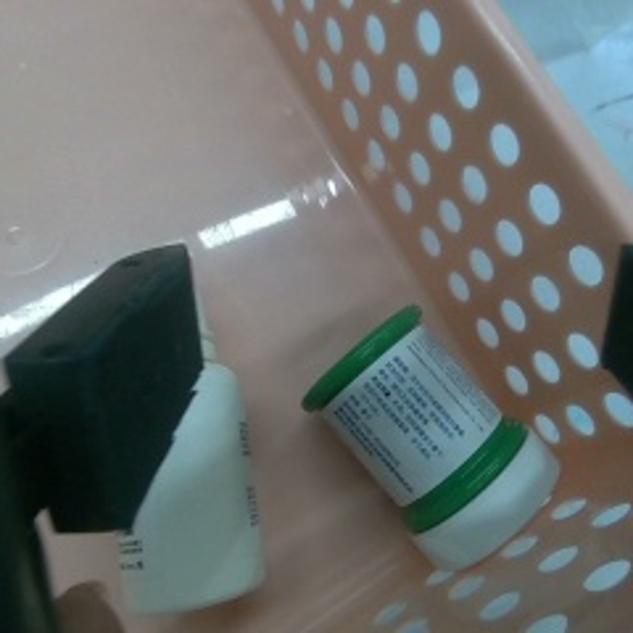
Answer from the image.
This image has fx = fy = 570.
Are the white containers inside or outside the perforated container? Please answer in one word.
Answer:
Inside
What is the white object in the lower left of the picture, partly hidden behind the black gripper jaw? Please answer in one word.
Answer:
Bottle
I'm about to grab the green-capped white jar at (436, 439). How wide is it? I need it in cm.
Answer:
3.3 cm
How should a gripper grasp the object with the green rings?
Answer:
It should close gently across the labelled middle section between the two green rings.
